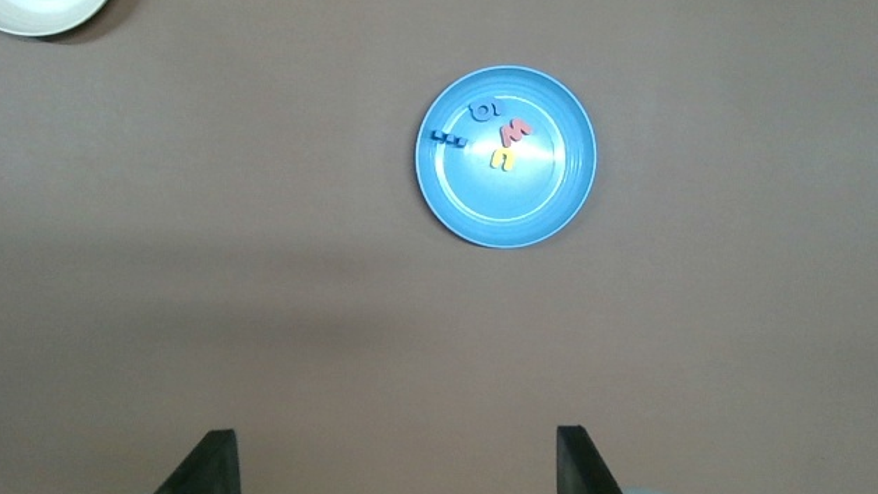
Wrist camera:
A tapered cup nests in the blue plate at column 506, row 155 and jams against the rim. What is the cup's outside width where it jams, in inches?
7 inches
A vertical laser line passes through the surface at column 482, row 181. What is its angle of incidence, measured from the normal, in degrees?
1 deg
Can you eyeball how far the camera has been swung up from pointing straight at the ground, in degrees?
7 deg
